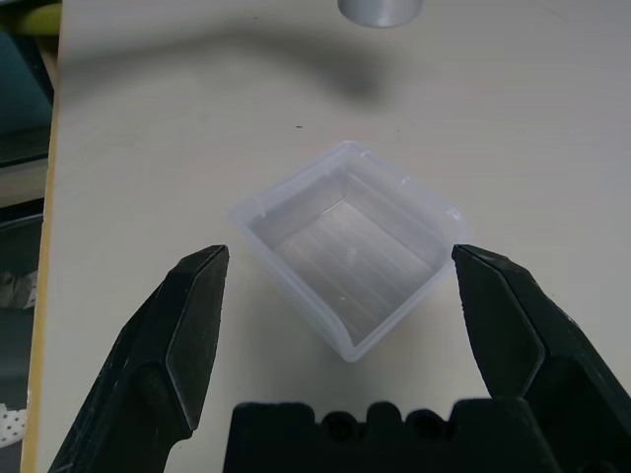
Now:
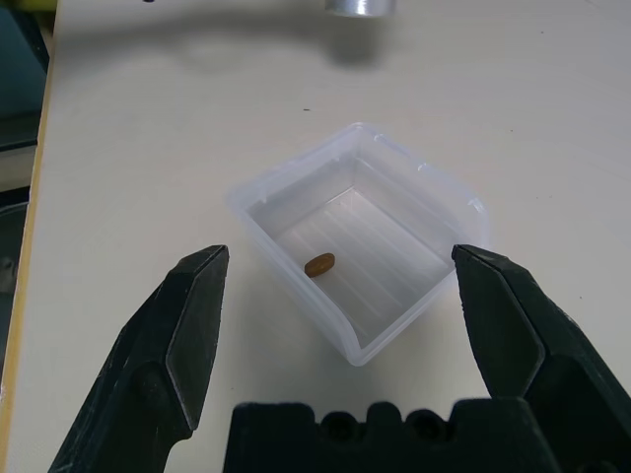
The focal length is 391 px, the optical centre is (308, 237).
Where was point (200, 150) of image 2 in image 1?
[201, 168]
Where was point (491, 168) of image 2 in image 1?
[472, 179]
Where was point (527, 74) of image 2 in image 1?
[506, 88]
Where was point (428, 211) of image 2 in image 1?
[413, 220]
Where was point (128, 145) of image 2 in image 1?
[134, 165]
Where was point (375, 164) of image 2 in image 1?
[363, 177]
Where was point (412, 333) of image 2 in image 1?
[400, 332]
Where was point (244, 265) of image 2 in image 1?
[245, 274]
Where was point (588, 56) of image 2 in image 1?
[561, 70]
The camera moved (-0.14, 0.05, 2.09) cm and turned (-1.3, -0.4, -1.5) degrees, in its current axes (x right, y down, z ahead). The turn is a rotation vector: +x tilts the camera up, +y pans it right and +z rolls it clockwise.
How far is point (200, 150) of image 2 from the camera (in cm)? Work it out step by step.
In image 1: (201, 168)
Lens distortion: small
Corrected for the turn = (201, 168) rotated by (1.3, 0.4, 1.5) degrees = (205, 156)
Disparity in y = 156 − 150 = 6 px, too small to triangulate
Estimated depth ≈ 29.4 cm
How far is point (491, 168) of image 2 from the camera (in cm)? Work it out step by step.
In image 1: (472, 179)
Lens distortion: small
Corrected for the turn = (472, 179) rotated by (1.3, 0.4, 1.5) degrees = (477, 174)
Disparity in x = 477 − 491 = -14 px
Pixels from centre = 477 − 308 = 169 px
Depth = (focal length × move right − pixels from centre × move ahead) ÷ disparity = (391 × (-0.14) − 169 × 2.09) ÷ (-14) = (-54.74 − 353.21) ÷ (-14) = -407.95 ÷ (-14) = 29.1 cm
